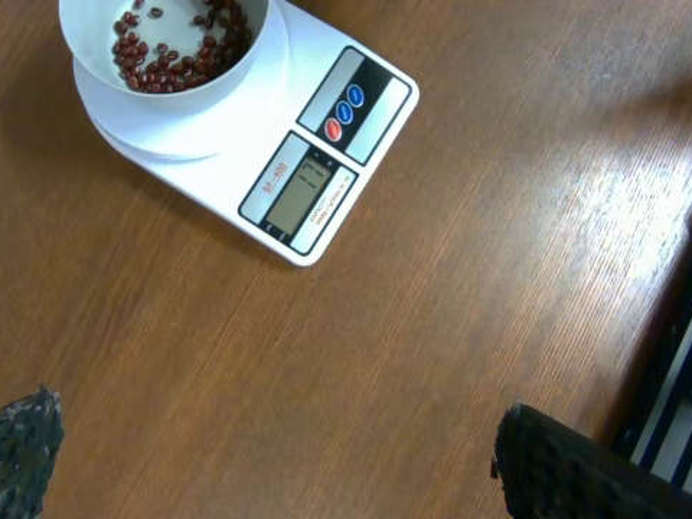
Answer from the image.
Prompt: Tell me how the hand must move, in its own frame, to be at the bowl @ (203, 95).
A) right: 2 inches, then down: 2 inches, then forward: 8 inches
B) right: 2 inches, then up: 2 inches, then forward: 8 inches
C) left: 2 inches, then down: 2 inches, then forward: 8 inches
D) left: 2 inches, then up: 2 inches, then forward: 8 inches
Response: D

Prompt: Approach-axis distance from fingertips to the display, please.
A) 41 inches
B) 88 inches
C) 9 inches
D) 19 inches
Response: C

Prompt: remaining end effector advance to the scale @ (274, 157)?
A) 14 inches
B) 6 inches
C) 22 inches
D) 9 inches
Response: D

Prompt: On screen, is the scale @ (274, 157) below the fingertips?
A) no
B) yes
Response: A

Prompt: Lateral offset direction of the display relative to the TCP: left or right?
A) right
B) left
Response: A

